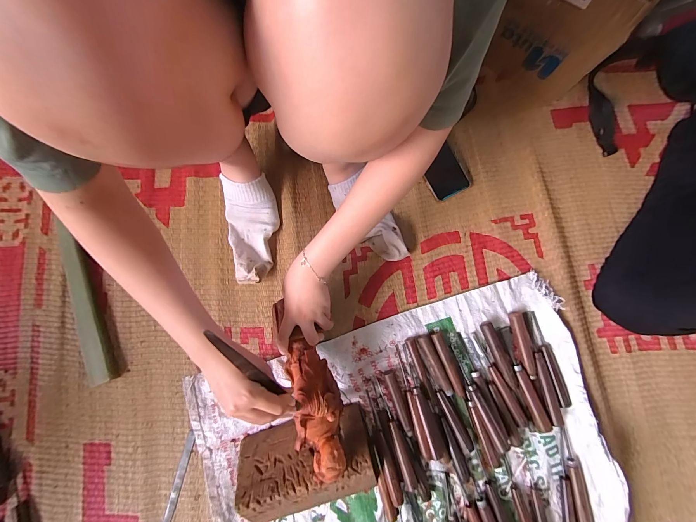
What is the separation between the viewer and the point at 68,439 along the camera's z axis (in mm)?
502

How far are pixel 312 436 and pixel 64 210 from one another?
394mm

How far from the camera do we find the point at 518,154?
1.965 ft

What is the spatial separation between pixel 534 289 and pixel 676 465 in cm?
37.4

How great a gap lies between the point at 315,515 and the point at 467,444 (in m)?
0.28

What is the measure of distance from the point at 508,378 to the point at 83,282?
780mm

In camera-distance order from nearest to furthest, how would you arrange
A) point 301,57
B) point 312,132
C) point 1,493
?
point 301,57 → point 312,132 → point 1,493

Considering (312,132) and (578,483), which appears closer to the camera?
(312,132)

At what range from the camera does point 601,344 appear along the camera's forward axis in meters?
0.54

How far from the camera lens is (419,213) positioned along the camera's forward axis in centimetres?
58.1

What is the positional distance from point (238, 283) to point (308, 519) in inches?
16.15

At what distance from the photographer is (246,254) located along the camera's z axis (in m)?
0.55

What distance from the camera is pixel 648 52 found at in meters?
0.61

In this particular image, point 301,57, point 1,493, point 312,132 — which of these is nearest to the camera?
point 301,57

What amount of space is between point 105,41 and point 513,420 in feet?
2.15

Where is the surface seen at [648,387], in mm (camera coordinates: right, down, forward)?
(531, 224, 519)

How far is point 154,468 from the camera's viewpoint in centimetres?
49.3

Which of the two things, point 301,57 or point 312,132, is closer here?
point 301,57

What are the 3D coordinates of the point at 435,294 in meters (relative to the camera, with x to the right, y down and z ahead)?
(0.163, 0.062, 0.551)

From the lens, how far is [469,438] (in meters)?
0.50

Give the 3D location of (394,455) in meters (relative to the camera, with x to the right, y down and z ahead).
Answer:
(0.077, 0.325, 0.490)

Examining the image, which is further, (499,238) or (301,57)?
(499,238)

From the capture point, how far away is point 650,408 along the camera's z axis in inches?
20.36
